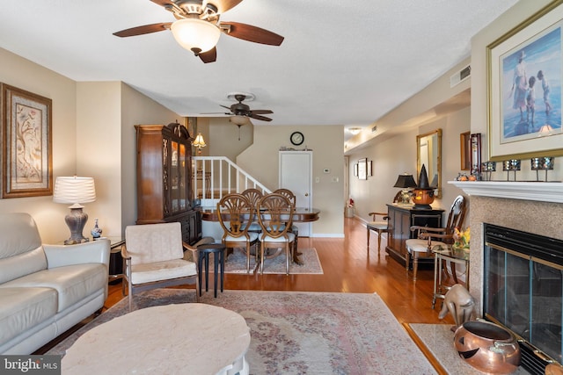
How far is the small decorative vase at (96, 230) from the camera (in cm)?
328.3
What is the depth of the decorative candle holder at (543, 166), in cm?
172.5
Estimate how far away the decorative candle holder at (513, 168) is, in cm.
199.5
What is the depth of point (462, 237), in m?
2.895
